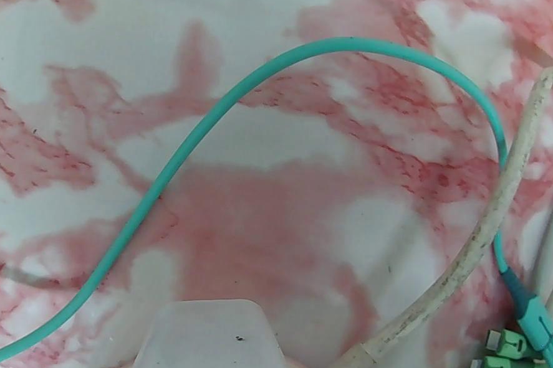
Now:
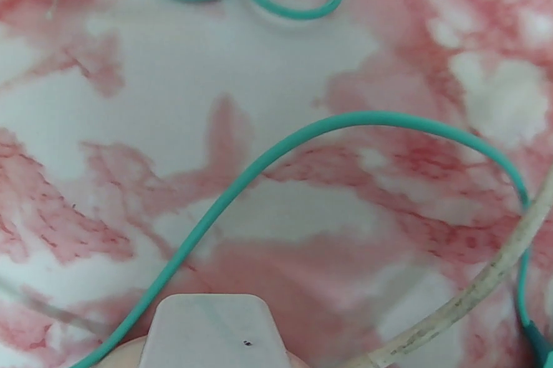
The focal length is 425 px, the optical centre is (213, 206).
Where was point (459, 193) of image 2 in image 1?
[429, 130]
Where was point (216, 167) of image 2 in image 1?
[185, 90]
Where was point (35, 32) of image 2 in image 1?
out of view
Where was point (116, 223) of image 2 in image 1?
[78, 148]
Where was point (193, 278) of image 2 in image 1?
[160, 208]
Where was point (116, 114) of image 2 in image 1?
[84, 38]
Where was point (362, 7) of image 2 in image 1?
out of view
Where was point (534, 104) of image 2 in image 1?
[500, 55]
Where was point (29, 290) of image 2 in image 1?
out of view
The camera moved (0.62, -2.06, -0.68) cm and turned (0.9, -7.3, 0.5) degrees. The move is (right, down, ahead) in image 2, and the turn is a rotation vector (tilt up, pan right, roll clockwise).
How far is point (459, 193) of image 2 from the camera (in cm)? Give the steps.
Same point in image 1: (429, 130)
Lens distortion: too large to triangulate
Depth ≈ 12.8 cm
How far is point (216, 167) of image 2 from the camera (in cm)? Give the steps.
Same point in image 1: (185, 90)
Lens distortion: small
With the camera's turn undone = (185, 90) rotated by (-0.9, 7.3, -0.5) degrees = (238, 97)
Shift in y = 97 - 167 = -70 px
Pixels from centre = 97 - 206 = -109 px
Depth = (focal length * move down - pixels from centre * move ahead) / shift = (425 * (-2.06) - (-109) * (-0.68)) / (-70) = (-875.5 - 74.12) / (-70) = -949.62 / (-70) = 13.6 cm
